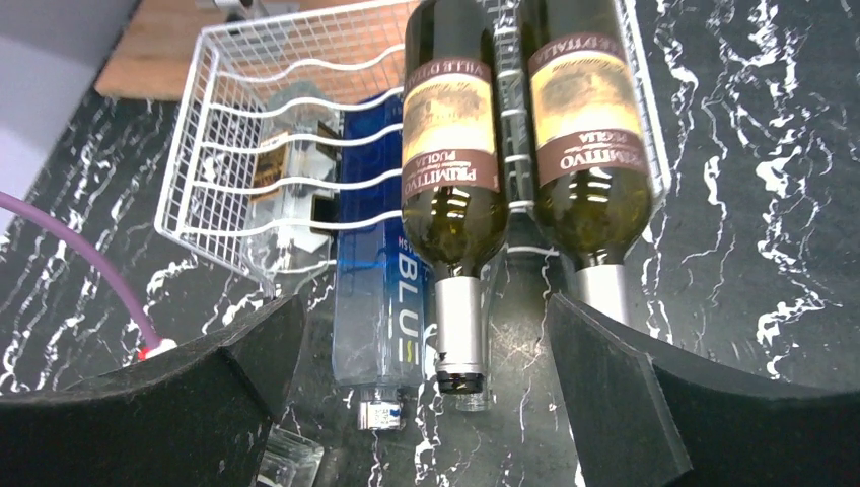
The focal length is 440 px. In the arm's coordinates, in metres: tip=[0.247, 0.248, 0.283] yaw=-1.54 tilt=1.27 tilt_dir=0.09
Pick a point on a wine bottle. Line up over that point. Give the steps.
Wine bottle: pixel (452, 190)
Where the gripper would land: (465, 357)
Error right in the image ≈ 0.000 m
Error up in the image ≈ 0.098 m
Image right, in the arm's axes = (cos(yaw), sin(yaw)) = (cos(-1.54), sin(-1.54)) = (0.031, -1.000)
Image up, in the arm's axes = (-sin(yaw), cos(yaw)) = (1.000, 0.031)
Move = error right × image right + error up × image up = 0.000 × (0.031, -1.000) + 0.098 × (1.000, 0.031) = (0.098, 0.003) m
Target = tip + move = (0.247, 0.248) + (0.098, 0.003) = (0.345, 0.251) m
Length of the move = √(0.098² + 0.003²) = 0.098 m
Lined up already (within 0.02 m)? 0.098 ≥ 0.02, so no
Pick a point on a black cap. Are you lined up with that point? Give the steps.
Black cap: pixel (455, 383)
Where the gripper would land: (465, 357)
Error right in the image ≈ -0.005 m
Error up in the image ≈ -0.014 m
Image right, in the arm's axes = (cos(yaw), sin(yaw)) = (cos(-1.54), sin(-1.54)) = (0.031, -1.000)
Image up, in the arm's axes = (-sin(yaw), cos(yaw)) = (1.000, 0.031)
Move = error right × image right + error up × image up = -0.005 × (0.031, -1.000) + (-0.014) × (1.000, 0.031) = (-0.014, 0.005) m
Target = tip + move = (0.247, 0.248) + (-0.014, 0.005) = (0.233, 0.253) m
Length of the move = √((-0.014)² + 0.005²) = 0.015 m
Lined up (within 0.02 m)? 0.015 < 0.02, so yes
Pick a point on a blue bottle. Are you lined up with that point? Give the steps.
Blue bottle: pixel (377, 344)
Where the gripper would land: (465, 357)
Error right in the image ≈ -0.075 m
Error up in the image ≈ 0.024 m
Image right, in the arm's axes = (cos(yaw), sin(yaw)) = (cos(-1.54), sin(-1.54)) = (0.031, -1.000)
Image up, in the arm's axes = (-sin(yaw), cos(yaw)) = (1.000, 0.031)
Move = error right × image right + error up × image up = -0.075 × (0.031, -1.000) + 0.024 × (1.000, 0.031) = (0.022, 0.076) m
Target = tip + move = (0.247, 0.248) + (0.022, 0.076) = (0.269, 0.324) m
Length of the move = √(0.022² + 0.076²) = 0.079 m
Lined up (within 0.02 m)? 0.079 ≥ 0.02, so no
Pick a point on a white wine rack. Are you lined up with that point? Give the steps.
White wine rack: pixel (330, 46)
Where the gripper would land: (465, 357)
Error right in the image ≈ -0.141 m
Error up in the image ≈ 0.353 m
Image right, in the arm's axes = (cos(yaw), sin(yaw)) = (cos(-1.54), sin(-1.54)) = (0.031, -1.000)
Image up, in the arm's axes = (-sin(yaw), cos(yaw)) = (1.000, 0.031)
Move = error right × image right + error up × image up = -0.141 × (0.031, -1.000) + 0.353 × (1.000, 0.031) = (0.349, 0.152) m
Target = tip + move = (0.247, 0.248) + (0.349, 0.152) = (0.596, 0.400) m
Length of the move = √(0.349² + 0.152²) = 0.381 m
Lined up (within 0.02 m)? 0.381 ≥ 0.02, so no
